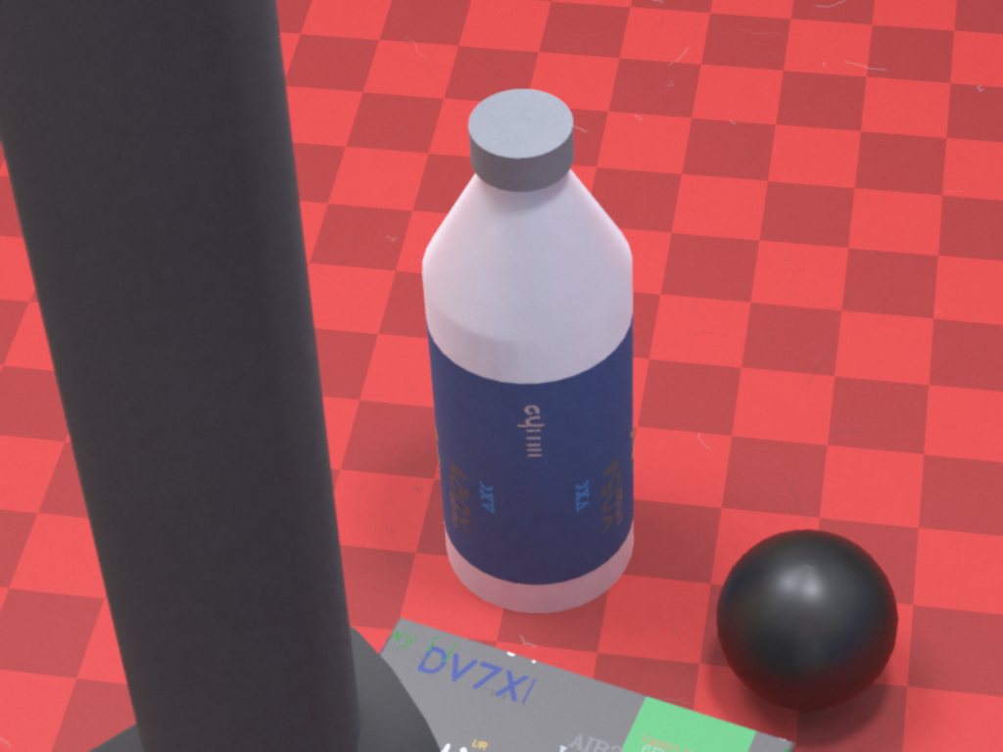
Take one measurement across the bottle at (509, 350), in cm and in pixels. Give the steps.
Actual size ~ 6.2 cm
Opposite edges: (429, 351), (631, 350)
Apparent size = sqrt((631 - 429)**2 + (351 - 350)**2) = 202 px
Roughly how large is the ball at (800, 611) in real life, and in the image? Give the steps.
Actual size ~ 5.6 cm
Opposite edges: (743, 555), (872, 683)
Apparent size = sqrt((872 - 743)**2 + (683 - 555)**2) = 182 px
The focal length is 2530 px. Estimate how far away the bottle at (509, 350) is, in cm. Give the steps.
Depth = focal length * actual size / apparent size = 2530 * 6.2 / 202 = 77.7 cm
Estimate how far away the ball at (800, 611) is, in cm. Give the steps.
Depth = focal length * actual size / apparent size = 2530 * 5.6 / 182 = 77.8 cm
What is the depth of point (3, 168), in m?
0.999
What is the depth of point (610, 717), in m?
0.709
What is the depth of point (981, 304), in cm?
92.5
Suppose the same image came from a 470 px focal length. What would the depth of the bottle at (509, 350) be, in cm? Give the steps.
Depth = focal length * actual size / apparent size = 470 * 6.2 / 202 = 14.4 cm
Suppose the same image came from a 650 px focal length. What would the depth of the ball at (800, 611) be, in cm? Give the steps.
Depth = focal length * actual size / apparent size = 650 * 5.6 / 182 = 20.0 cm
